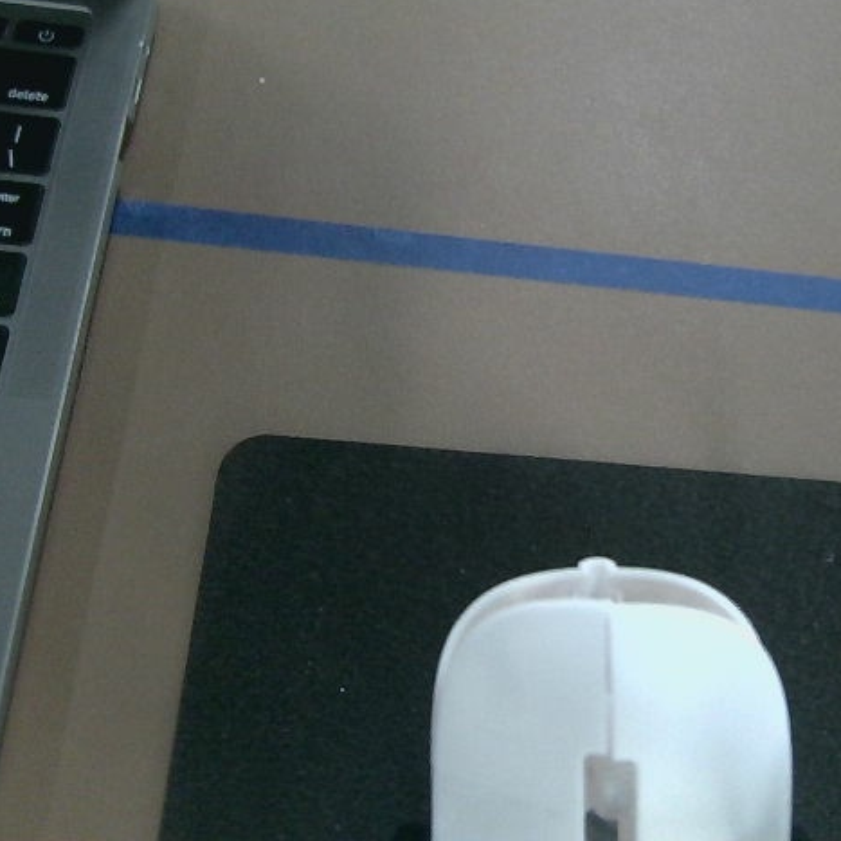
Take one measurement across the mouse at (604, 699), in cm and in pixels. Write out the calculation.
Actual size ~ 5.8 cm
Edges: (433, 699), (786, 699)
Size in the image = 786 - 433 = 353 px
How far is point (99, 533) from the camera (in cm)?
19.7
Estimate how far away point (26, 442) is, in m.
0.192
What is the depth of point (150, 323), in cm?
21.0
